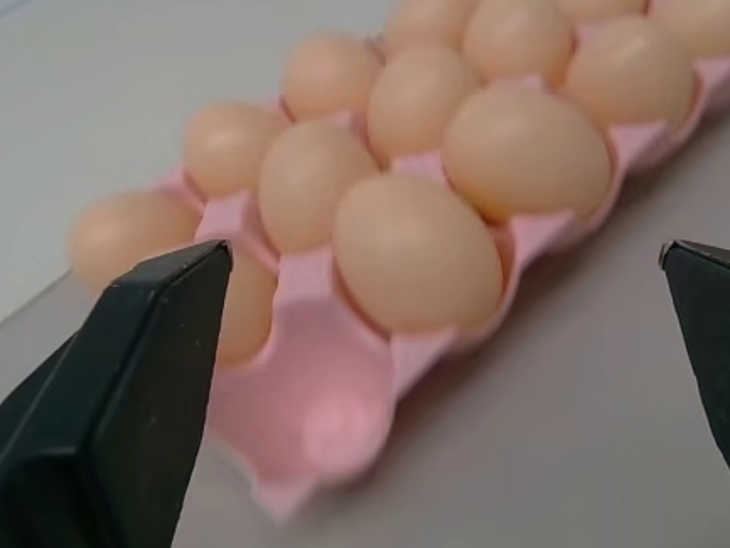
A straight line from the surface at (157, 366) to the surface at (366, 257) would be 10 centimetres long.
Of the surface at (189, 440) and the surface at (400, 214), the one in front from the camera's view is the surface at (189, 440).
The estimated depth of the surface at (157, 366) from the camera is 7 centimetres.
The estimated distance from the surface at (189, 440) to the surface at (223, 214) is 13 centimetres.
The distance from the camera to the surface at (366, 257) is 17 centimetres.
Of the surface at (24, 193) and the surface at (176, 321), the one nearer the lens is the surface at (176, 321).
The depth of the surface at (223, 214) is 21 centimetres.
